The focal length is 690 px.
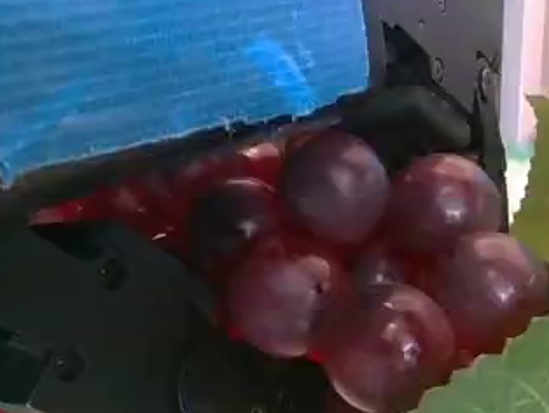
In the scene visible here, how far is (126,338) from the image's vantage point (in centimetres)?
8.8

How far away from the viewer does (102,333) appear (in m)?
0.09

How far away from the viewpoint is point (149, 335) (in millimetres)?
91

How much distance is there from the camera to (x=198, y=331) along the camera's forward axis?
3.78 inches
